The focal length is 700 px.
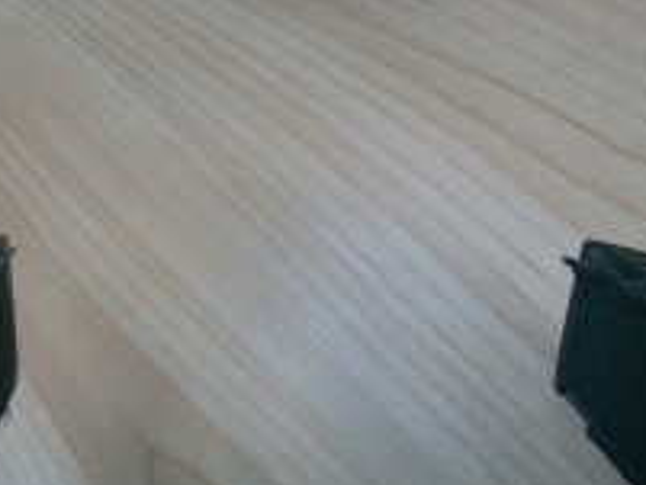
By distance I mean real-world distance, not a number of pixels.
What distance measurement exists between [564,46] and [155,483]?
0.512ft

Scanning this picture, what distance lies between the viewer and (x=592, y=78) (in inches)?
7.61

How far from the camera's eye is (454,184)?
17.0 cm

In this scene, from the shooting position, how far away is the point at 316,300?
0.491 feet

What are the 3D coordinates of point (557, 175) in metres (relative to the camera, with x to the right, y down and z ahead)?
(0.054, -0.016, 0.173)

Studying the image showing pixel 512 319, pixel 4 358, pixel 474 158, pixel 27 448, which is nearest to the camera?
pixel 4 358

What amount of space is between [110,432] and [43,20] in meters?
0.14

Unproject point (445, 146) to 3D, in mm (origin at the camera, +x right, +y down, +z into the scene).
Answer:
(29, -24, 178)

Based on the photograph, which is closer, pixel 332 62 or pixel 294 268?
pixel 294 268

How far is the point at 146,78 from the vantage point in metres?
0.19

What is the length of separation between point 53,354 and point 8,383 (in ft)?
0.17

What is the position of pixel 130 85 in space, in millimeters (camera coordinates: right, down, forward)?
(-54, -44, 190)

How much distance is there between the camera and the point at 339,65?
19.5 centimetres

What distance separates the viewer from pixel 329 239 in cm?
15.9

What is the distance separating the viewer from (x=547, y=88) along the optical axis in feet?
0.63

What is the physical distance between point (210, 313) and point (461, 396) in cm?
5.2

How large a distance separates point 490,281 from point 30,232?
0.10 m

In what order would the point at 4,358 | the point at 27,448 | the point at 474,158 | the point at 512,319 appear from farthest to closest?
the point at 474,158 > the point at 512,319 > the point at 27,448 > the point at 4,358

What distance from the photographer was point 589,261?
0.310ft

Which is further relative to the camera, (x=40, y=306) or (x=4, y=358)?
(x=40, y=306)

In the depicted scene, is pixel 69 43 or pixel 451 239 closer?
pixel 451 239

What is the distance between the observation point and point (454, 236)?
0.16 meters

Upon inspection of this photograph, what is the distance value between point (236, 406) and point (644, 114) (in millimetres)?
125
